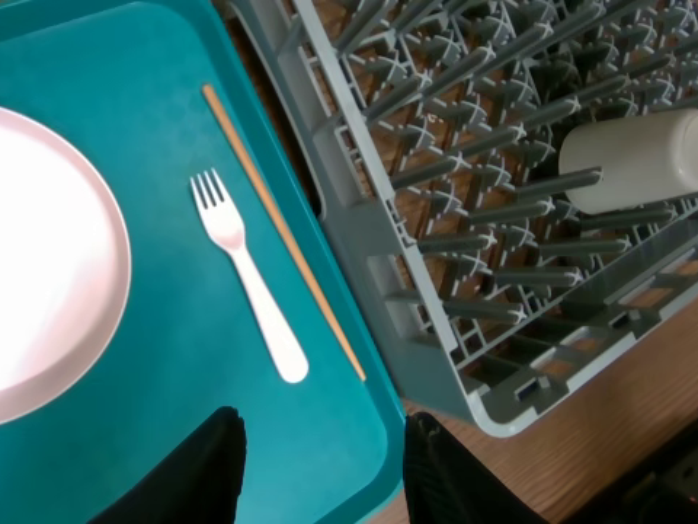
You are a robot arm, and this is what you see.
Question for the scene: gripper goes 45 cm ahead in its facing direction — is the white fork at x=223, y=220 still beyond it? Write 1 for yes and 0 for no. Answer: 0
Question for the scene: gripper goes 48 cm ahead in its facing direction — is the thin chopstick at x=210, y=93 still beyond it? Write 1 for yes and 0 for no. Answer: 0
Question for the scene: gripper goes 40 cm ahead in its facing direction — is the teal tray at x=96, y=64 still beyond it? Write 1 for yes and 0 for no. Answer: 0
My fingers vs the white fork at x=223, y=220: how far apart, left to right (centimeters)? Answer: Left by 7 cm.
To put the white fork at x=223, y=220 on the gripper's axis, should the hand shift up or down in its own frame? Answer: Down.
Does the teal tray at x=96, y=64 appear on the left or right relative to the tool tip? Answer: Left.
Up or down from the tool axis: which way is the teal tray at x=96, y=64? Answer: Up.
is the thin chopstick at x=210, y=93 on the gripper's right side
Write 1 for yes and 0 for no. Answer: 0
